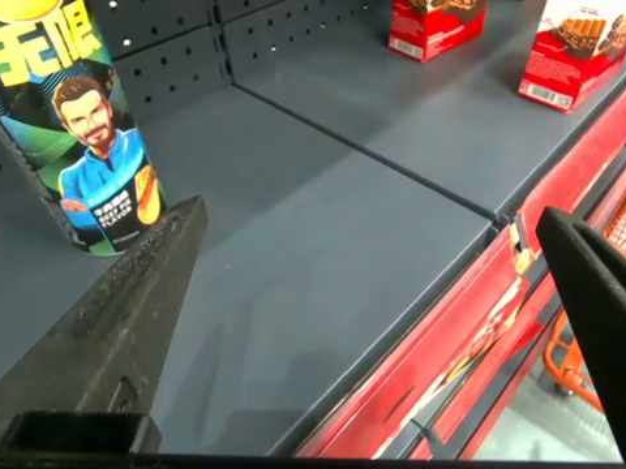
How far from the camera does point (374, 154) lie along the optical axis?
0.344m

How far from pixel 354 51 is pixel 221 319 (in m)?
0.341

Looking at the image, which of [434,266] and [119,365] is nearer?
[119,365]

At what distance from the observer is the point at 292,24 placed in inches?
19.07

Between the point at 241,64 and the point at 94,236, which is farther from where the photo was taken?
the point at 241,64

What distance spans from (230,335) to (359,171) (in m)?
0.160

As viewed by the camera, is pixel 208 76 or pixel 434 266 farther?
pixel 208 76

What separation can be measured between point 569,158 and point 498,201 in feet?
0.305

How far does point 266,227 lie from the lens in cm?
30.0

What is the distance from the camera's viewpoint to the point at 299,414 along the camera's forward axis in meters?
0.212

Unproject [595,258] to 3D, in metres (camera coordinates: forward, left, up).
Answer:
(0.097, -0.067, -0.006)

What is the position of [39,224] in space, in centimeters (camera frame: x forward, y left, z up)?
(32.0, 19.8, 0.7)

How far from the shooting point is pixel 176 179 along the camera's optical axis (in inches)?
13.60

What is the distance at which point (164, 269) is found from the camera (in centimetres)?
10.0

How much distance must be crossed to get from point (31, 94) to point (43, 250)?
0.130m

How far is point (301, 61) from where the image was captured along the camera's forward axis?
45.3 centimetres

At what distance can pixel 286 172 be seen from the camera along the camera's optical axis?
1.108ft
